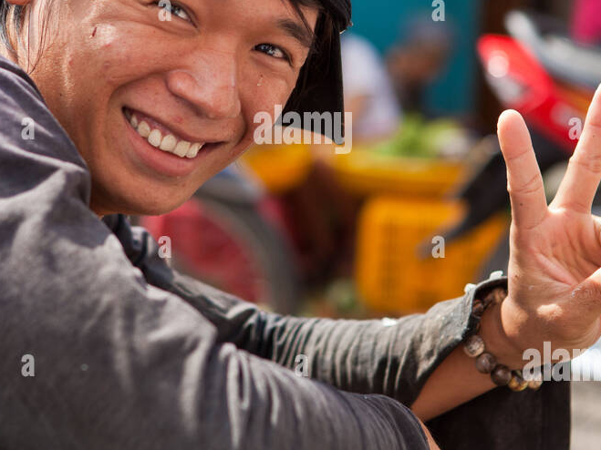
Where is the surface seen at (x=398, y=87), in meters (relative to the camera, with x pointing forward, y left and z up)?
(7.10, -0.59, 0.84)

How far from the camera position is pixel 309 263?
17.7 ft

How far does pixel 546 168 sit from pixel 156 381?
8.89ft

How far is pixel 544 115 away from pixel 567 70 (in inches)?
5.6

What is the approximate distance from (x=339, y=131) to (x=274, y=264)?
2764 millimetres

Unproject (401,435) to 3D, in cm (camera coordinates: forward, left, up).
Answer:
(104, -9, -19)

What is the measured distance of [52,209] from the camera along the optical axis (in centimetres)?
91

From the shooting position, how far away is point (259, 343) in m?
1.57

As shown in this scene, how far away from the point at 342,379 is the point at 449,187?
3.71 m

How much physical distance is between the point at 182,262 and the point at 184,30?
338cm

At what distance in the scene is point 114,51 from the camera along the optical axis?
1.18m

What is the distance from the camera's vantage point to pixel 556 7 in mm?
9348

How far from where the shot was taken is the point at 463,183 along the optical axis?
343cm

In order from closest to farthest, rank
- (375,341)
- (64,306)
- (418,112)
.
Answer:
1. (64,306)
2. (375,341)
3. (418,112)

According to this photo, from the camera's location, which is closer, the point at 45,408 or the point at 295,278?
the point at 45,408

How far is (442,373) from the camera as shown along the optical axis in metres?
1.43

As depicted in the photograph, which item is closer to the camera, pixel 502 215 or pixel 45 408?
pixel 45 408

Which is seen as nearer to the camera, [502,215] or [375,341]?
[375,341]

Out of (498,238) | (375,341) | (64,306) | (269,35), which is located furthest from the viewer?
(498,238)

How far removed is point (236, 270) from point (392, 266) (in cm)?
84

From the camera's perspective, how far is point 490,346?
4.50 ft

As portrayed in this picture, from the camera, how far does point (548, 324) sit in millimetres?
1280

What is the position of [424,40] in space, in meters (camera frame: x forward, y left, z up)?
(7.06, -0.75, 1.12)
